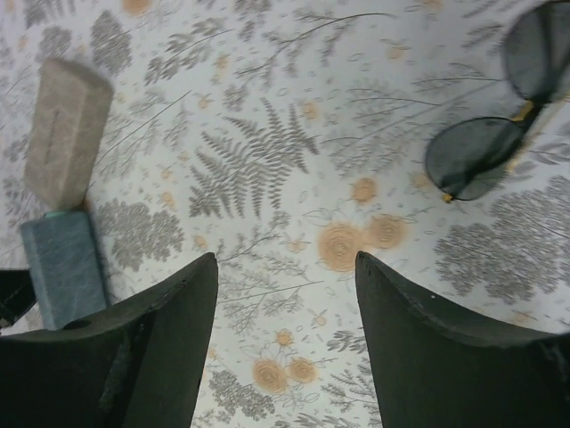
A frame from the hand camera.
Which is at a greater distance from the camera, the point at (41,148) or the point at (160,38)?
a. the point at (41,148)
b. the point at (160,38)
a
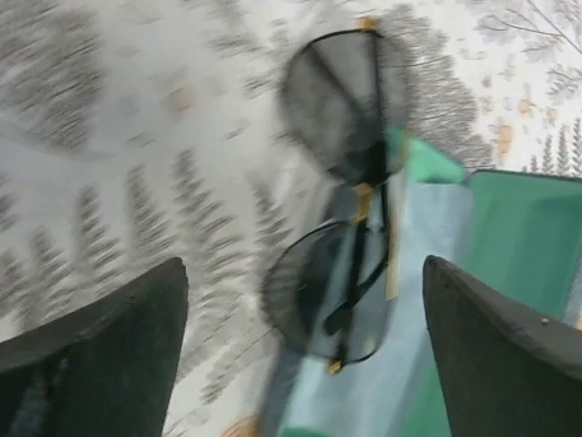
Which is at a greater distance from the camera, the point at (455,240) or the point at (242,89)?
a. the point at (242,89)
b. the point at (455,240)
b
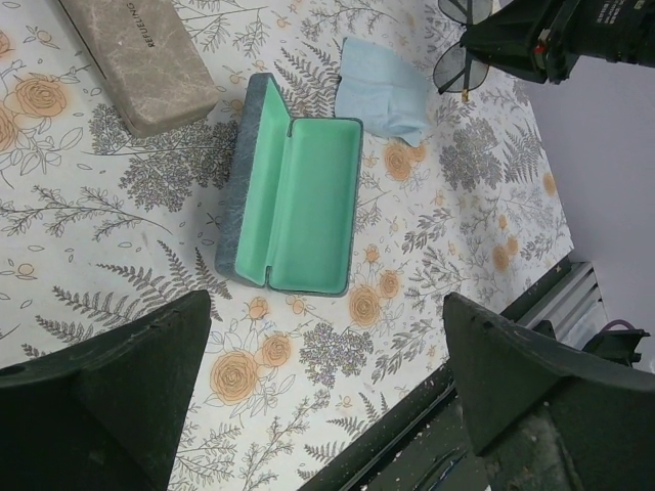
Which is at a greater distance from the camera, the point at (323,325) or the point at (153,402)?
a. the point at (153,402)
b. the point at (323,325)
b
